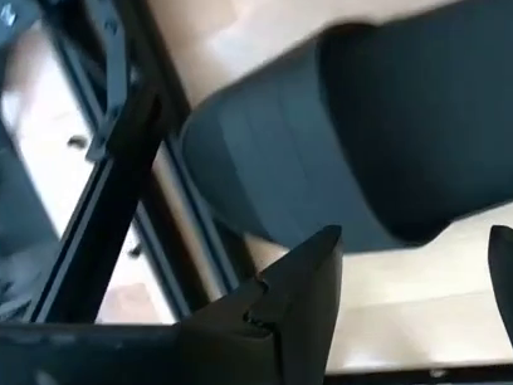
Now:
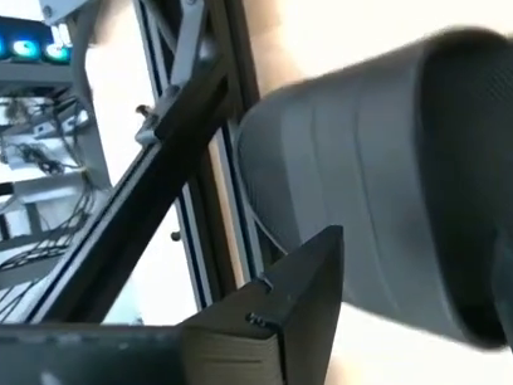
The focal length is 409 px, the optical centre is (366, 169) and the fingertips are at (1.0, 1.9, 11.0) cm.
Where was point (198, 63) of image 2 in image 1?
[130, 87]
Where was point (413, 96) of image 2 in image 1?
[318, 77]
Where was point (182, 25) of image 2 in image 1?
[108, 56]
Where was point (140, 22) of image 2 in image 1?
[60, 60]
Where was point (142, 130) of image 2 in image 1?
[92, 150]
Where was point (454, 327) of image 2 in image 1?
[390, 241]
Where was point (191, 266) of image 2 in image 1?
[157, 274]
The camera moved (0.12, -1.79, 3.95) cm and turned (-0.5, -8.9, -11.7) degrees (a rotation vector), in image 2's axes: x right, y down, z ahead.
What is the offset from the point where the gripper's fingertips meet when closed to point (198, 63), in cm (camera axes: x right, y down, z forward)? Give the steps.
Match in image 1: (130, 87)
Lens distortion: small
Corrected for the turn = (130, 87) rotated by (0.5, 8.9, 11.7) degrees = (227, 52)
Shift in x = 227 − 198 = 29 px
Pixels from centre = 227 − 366 = -139 px
Depth = (focal length × move right − pixels from centre × move ahead) ÷ shift = (409 × 0.12 − (-139) × 3.95) ÷ 29 = (49.08 − (-549.05)) ÷ 29 = 598.13 ÷ 29 = 20.6 cm
Right of the camera ≈ -8.6 cm
Down from the camera ≈ -5.4 cm
Offset = (right, down, depth) − fingertips = (-8.6, -5.4, 20.6) − (1.0, 1.9, 11.0) = (-9.6, -7.3, 9.6) cm
Between the fingers? no
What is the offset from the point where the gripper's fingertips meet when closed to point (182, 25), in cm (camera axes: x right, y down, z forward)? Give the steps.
Match in image 1: (108, 56)
Lens distortion: small
Corrected for the turn = (108, 56) rotated by (0.5, 8.9, 11.7) degrees = (214, 21)
Shift in x = 214 − 182 = 32 px
Pixels from centre = 214 − 366 = -152 px
Depth = (focal length × move right − pixels from centre × move ahead) ÷ shift = (409 × 0.12 − (-152) × 3.95) ÷ 32 = (49.08 − (-600.4)) ÷ 32 = 649.48 ÷ 32 = 20.3 cm
Right of the camera = (x − centre x) × depth ÷ focal length = (182 − 366) × 20.3 ÷ 409 = -9.1 cm
Down from the camera = (y − centre y) × depth ÷ focal length = (25 − 169) × 20.3 ÷ 409 = -7.1 cm
Offset = (right, down, depth) − fingertips = (-9.1, -7.1, 20.3) − (1.0, 1.9, 11.0) = (-10.1, -9.0, 9.3) cm
Between the fingers? no
